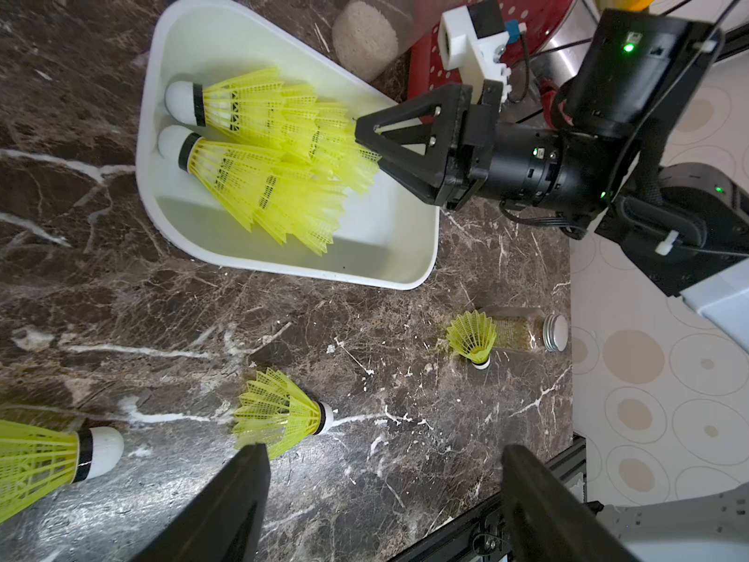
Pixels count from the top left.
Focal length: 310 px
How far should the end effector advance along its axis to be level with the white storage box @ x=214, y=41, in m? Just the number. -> 0.199
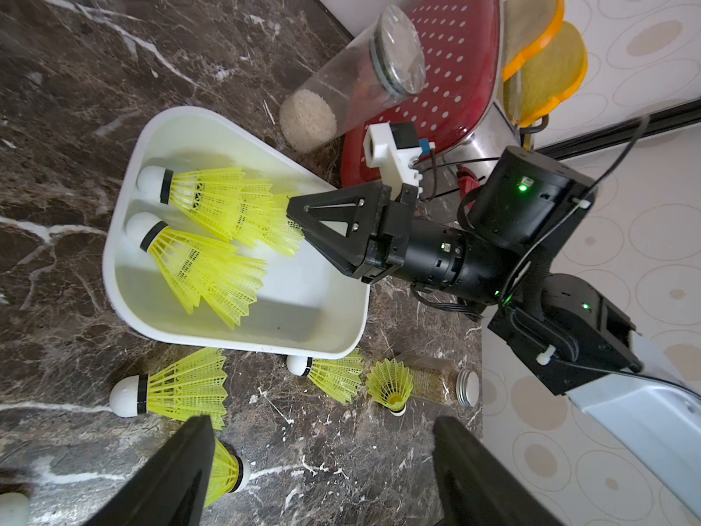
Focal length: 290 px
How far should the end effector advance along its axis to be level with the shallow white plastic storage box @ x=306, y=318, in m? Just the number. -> 0.223
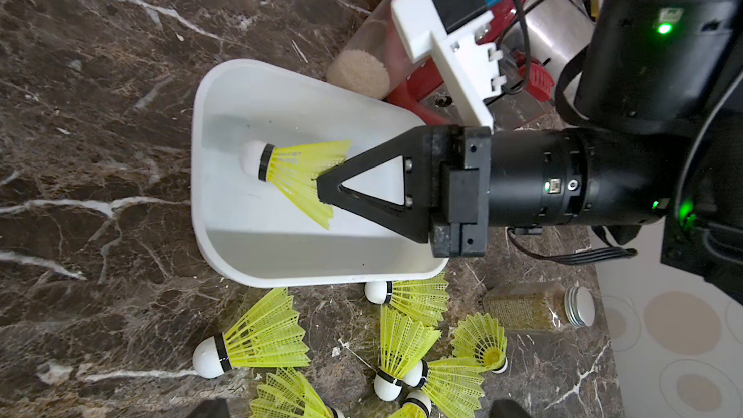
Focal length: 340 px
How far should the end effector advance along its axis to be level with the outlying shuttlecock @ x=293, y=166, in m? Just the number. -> 0.173
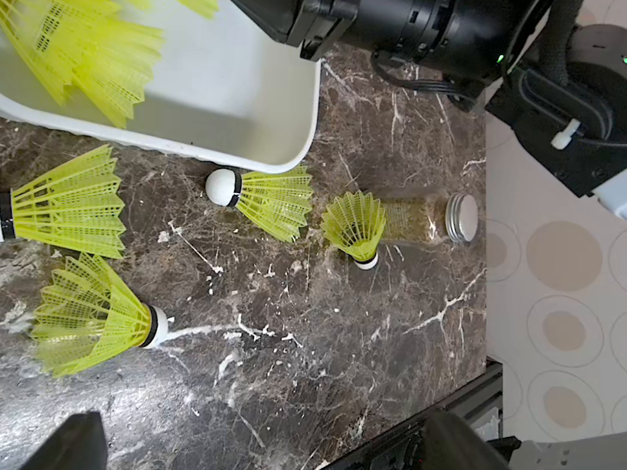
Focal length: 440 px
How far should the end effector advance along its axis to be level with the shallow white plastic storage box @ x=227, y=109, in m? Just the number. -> 0.285
